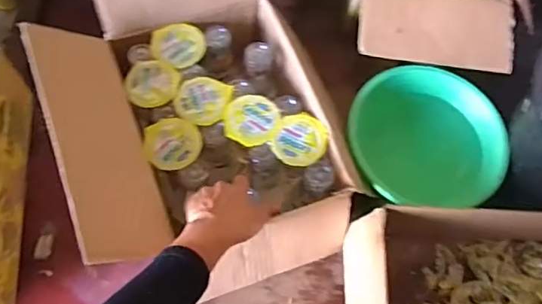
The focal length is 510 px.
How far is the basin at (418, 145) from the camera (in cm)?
81.4
